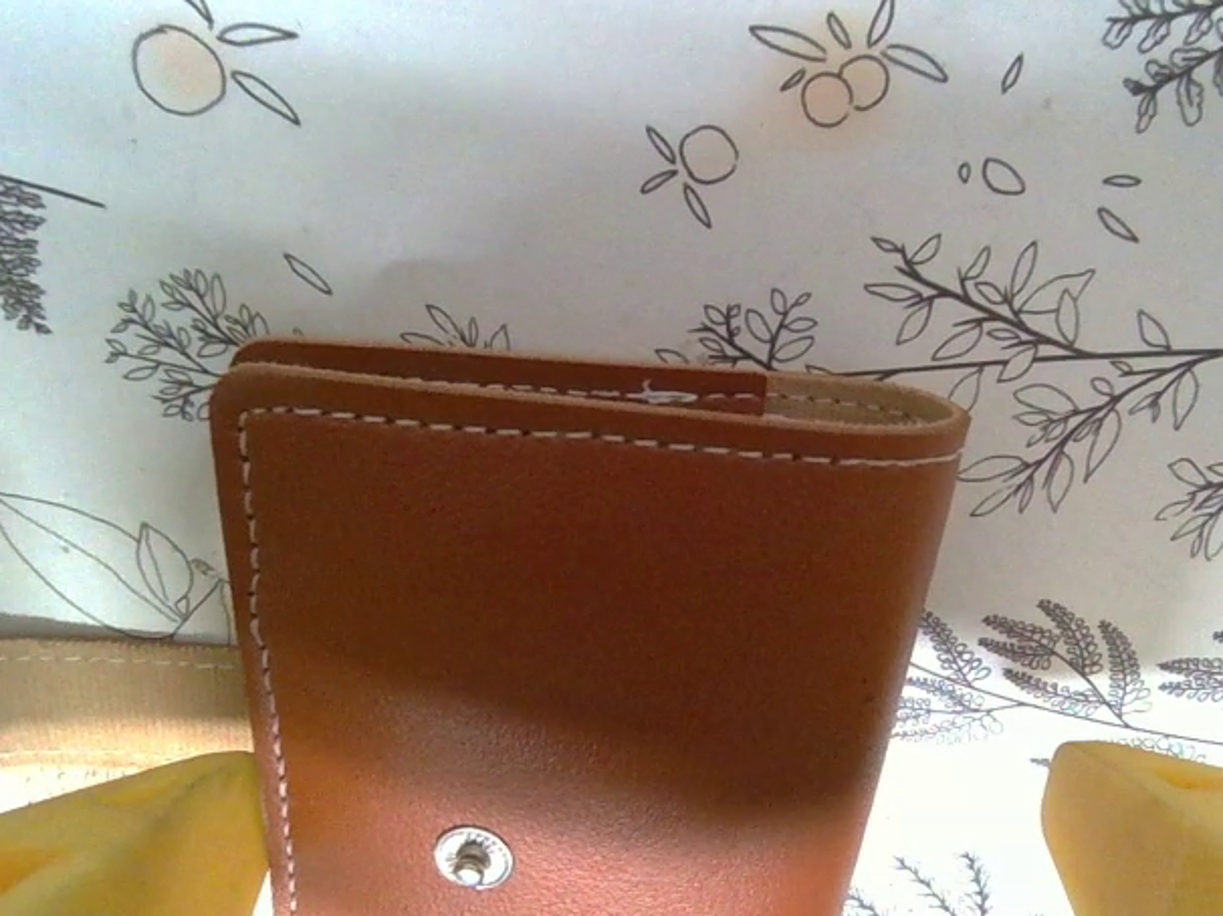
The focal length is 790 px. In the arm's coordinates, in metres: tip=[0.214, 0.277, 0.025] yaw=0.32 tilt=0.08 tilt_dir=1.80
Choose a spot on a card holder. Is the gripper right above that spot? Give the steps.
Card holder: at (608, 668)
Spot straight below the gripper: (661, 783)
Gap right in the image ≈ -0.005 m
Gap up in the image ≈ 0.021 m
Image right, in the arm's axes = (cos(yaw), sin(yaw)) = (cos(0.32), sin(0.32)) = (0.949, 0.315)
Image up, in the arm's axes = (-sin(yaw), cos(yaw)) = (-0.315, 0.949)
Move = gap right × image right + gap up × image up = -0.005 × (0.949, 0.315) + 0.021 × (-0.315, 0.949) = (-0.011, 0.018) m
New position = tip + move = (0.214, 0.277) + (-0.011, 0.018) = (0.203, 0.295) m
Distance to move = √((-0.011)² + 0.018²) = 0.021 m
Lined up (within 0.02 m)? 0.021 ≥ 0.02, so no
